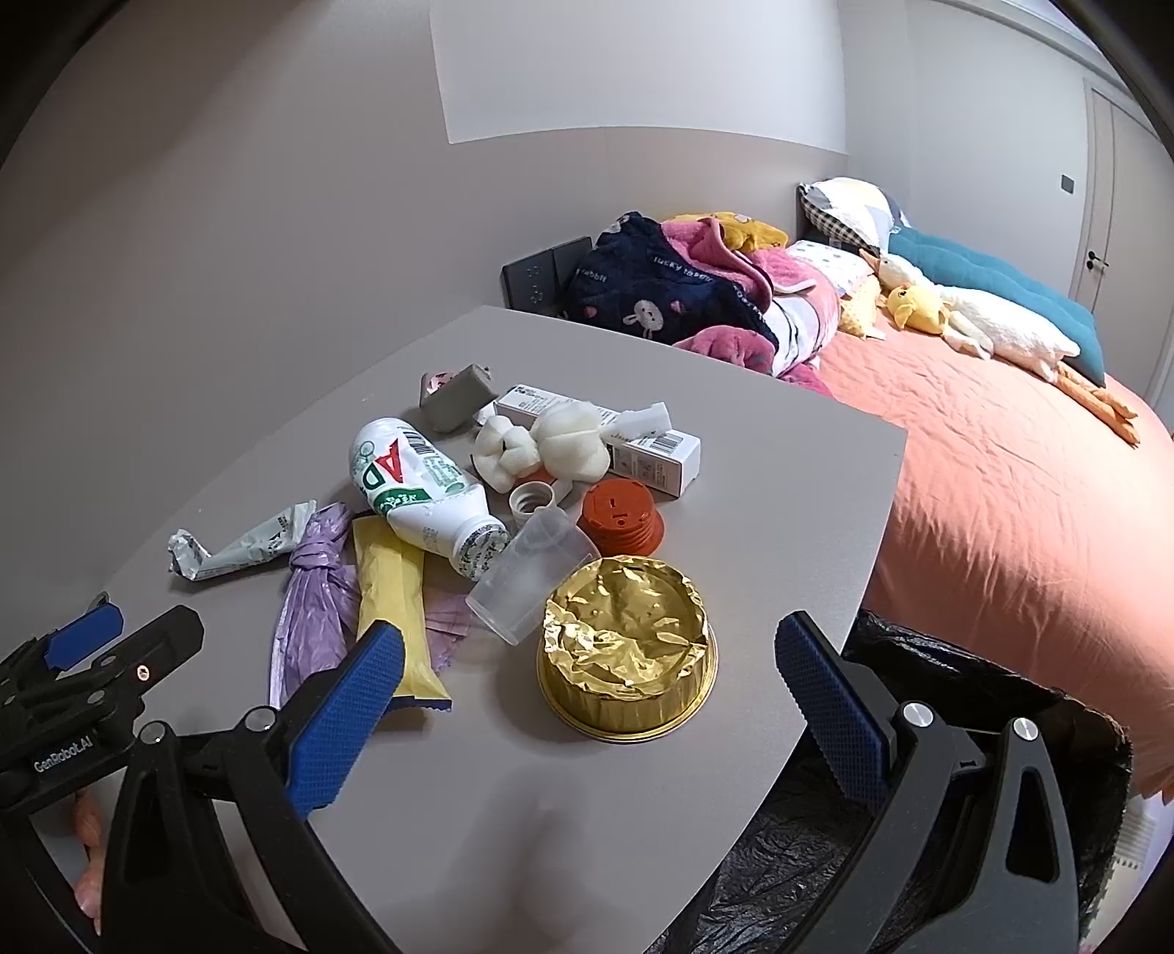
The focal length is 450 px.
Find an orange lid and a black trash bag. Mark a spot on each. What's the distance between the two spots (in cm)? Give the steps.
Orange lid: at (624, 518), depth ≈ 21.3 cm
Black trash bag: at (954, 676), depth ≈ 23.6 cm
Gap across the image ≈ 28.9 cm
Depth gap = 23.6 − 21.3 = 2.3 cm
Total distance = √(gap across the image² + depth gap²) = √(28.9² + 2.3²) = 29.0 cm
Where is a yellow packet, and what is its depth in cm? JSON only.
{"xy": [393, 595], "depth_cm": 19.7}
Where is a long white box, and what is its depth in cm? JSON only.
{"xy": [657, 465], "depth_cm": 25.4}
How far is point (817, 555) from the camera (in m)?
0.222
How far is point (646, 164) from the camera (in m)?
0.632
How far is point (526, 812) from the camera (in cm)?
14.8
